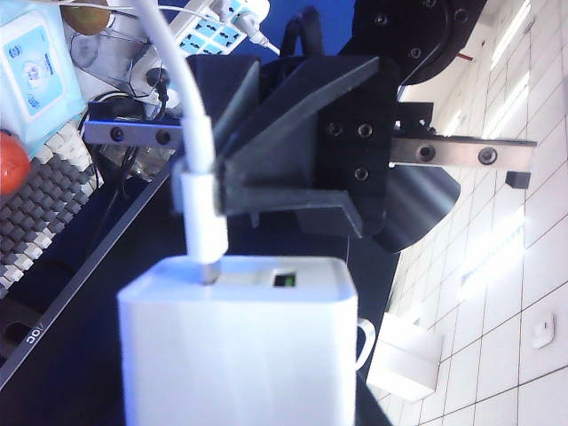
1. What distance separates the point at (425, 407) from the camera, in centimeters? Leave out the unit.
236
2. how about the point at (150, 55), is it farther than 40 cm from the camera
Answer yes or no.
Yes.
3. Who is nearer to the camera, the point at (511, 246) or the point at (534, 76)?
point at (511, 246)
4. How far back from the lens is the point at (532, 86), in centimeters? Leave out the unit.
305
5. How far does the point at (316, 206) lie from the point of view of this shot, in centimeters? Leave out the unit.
13
